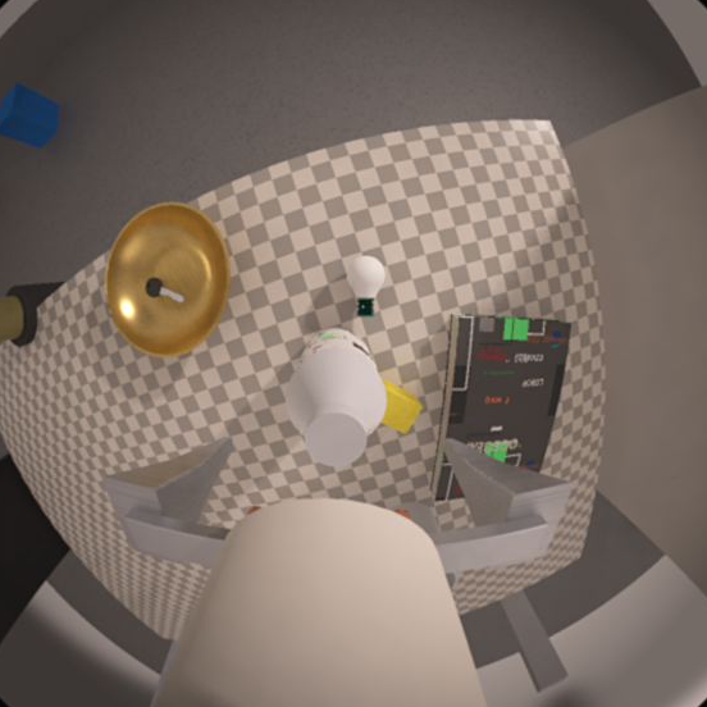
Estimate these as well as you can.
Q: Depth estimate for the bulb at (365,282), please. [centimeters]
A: 25.5 centimeters
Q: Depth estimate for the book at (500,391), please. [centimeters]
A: 29.5 centimeters
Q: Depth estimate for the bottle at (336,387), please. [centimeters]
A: 16.5 centimeters
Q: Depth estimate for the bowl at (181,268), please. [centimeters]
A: 26.9 centimeters
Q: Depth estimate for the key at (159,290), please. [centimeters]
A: 26.8 centimeters
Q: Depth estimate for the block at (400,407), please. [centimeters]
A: 28.2 centimeters
